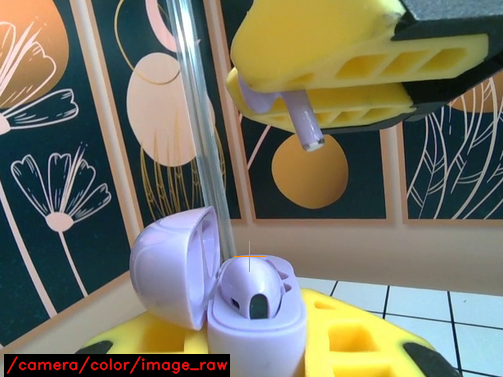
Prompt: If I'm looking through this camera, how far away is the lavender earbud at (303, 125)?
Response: 86 mm from the camera.

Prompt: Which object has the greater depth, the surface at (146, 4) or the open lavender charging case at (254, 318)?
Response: The surface at (146, 4) is more distant.

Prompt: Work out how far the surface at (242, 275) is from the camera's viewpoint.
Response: Around 66 mm.

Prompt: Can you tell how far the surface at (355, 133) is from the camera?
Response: The camera is 659 mm from the surface at (355, 133).

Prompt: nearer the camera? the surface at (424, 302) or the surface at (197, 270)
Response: Pretty sure it's the surface at (197, 270).

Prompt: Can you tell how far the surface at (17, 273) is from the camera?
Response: 446 mm, roughly.

